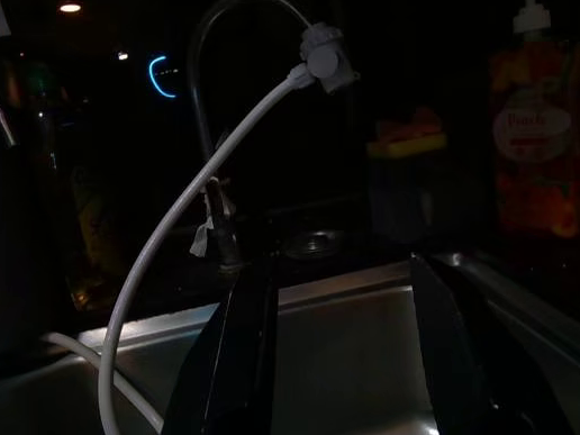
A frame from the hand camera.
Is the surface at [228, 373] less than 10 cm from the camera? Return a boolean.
true
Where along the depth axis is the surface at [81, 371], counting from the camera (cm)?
45.1 cm
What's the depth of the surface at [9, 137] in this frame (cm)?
32.3 cm
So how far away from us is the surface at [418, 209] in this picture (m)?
0.499 m
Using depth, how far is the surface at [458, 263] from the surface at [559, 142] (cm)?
15.6 cm
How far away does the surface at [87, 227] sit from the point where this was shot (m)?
0.472 m
